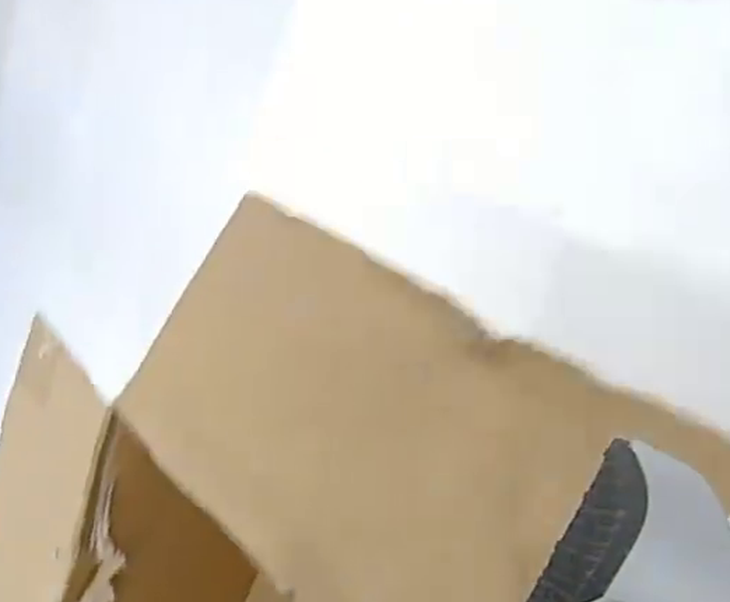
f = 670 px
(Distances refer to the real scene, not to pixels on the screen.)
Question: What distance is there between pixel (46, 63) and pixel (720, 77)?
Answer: 2.194 m

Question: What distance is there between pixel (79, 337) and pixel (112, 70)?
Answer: 0.751 m

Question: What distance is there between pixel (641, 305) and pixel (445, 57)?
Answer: 0.173 m

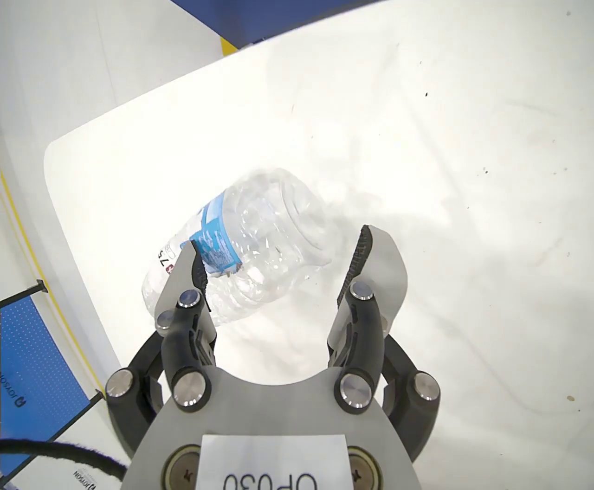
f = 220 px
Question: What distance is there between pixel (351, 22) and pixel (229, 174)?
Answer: 0.110 m

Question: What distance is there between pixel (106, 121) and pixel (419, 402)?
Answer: 0.276 m

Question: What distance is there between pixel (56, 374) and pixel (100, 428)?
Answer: 0.886 m

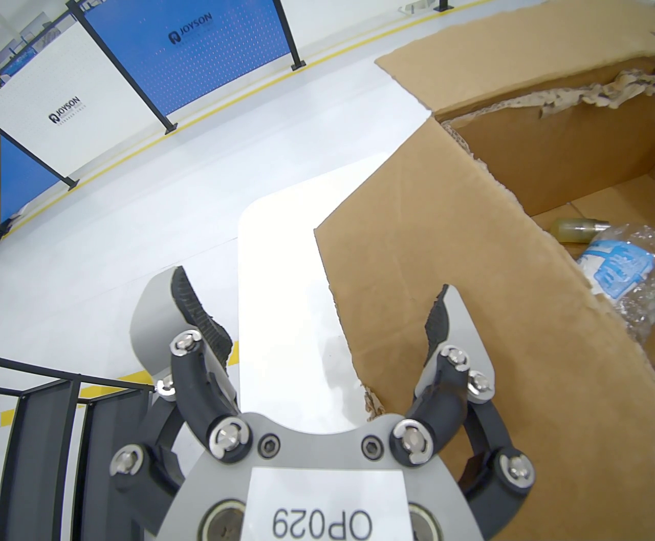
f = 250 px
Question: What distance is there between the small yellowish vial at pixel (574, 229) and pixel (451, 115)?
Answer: 0.200 m

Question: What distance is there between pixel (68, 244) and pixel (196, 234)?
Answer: 1.412 m

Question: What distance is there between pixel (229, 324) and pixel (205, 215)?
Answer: 0.796 m

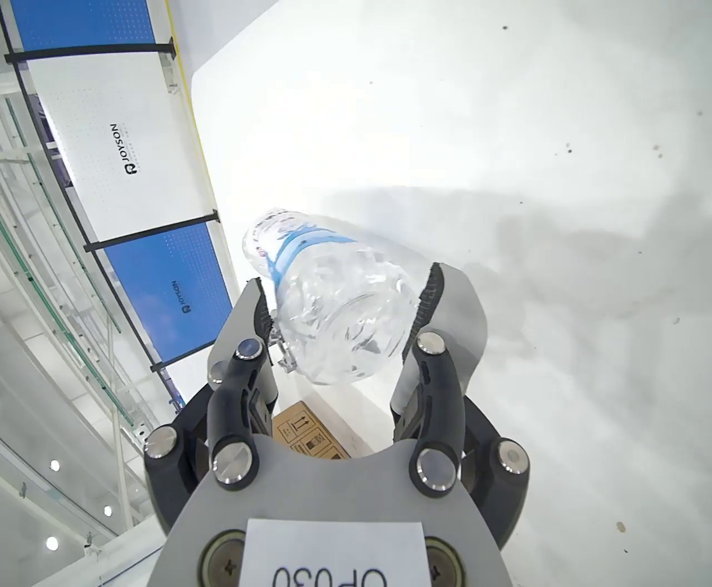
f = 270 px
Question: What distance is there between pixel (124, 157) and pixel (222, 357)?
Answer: 2.926 m

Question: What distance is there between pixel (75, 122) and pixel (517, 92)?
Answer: 3.011 m

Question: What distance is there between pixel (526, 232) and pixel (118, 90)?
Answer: 3.043 m

